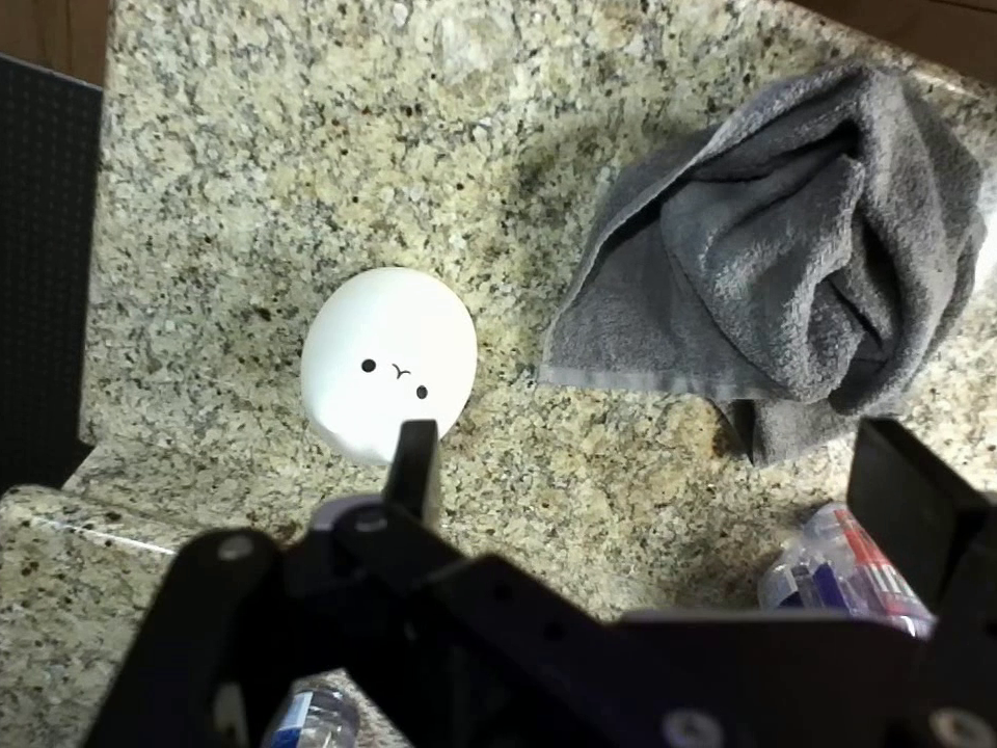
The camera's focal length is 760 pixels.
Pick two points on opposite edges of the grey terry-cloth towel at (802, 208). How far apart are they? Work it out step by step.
Physical size ≈ 25.9 cm
Opposite edges: (718, 407), (863, 65)
Size in the image = √((863 - 718)² + (407 - 65)²) = 371 px
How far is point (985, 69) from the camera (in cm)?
52.5
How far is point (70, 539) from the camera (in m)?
0.552
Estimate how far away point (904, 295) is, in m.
0.464
